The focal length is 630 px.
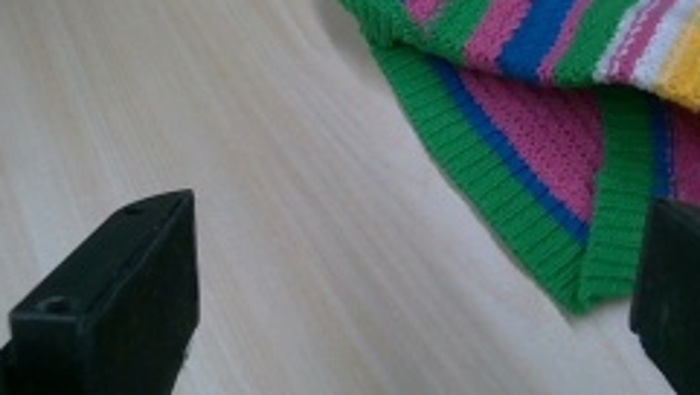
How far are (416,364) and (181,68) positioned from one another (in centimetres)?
14.4

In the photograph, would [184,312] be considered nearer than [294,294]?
Yes

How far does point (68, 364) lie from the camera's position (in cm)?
6.5

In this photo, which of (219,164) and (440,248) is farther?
(219,164)

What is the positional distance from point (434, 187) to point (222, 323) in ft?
0.27

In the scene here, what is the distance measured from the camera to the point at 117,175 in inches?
9.01

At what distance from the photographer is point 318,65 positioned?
0.24 m

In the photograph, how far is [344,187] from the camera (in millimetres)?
213

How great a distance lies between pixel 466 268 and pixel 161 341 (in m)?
0.13

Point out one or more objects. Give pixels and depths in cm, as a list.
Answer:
- sweater [564, 24]: 21.9 cm

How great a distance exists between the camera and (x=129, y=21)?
0.26 meters

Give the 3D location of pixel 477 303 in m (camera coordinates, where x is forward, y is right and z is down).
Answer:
(0.191, 0.039, 0.032)

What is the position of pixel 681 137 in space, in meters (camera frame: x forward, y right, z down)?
(0.196, 0.104, -0.019)

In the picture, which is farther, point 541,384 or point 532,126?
point 532,126

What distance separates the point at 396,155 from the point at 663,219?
0.426 feet

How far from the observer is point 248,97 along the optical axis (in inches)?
9.24

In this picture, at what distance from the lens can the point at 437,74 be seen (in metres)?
0.23

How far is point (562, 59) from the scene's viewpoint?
0.21m
